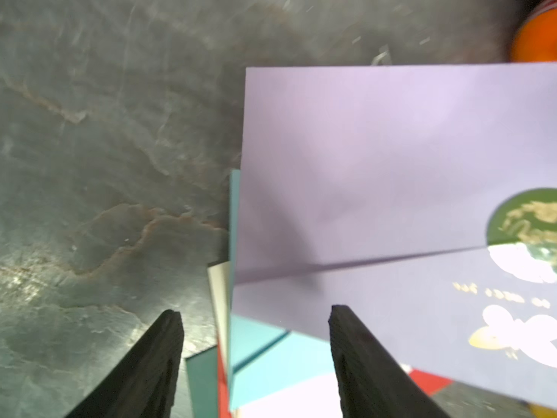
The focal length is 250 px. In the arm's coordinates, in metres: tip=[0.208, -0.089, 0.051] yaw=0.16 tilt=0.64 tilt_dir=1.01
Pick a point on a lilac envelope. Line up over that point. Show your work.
Lilac envelope: at (406, 151)
Where the gripper would land: (220, 284)
Error right in the image ≈ 0.076 m
Error up in the image ≈ 0.063 m
Image right, in the arm's axes = (cos(yaw), sin(yaw)) = (cos(0.16), sin(0.16)) = (0.987, 0.159)
Image up, in the arm's axes = (-sin(yaw), cos(yaw)) = (-0.159, 0.987)
Move = error right × image right + error up × image up = 0.076 × (0.987, 0.159) + 0.063 × (-0.159, 0.987) = (0.065, 0.074) m
Target = tip + move = (0.208, -0.089) + (0.065, 0.074) = (0.273, -0.015) m
Length of the move = √(0.065² + 0.074²) = 0.098 m
Already lined up (within 0.02 m)? 0.098 ≥ 0.02, so no
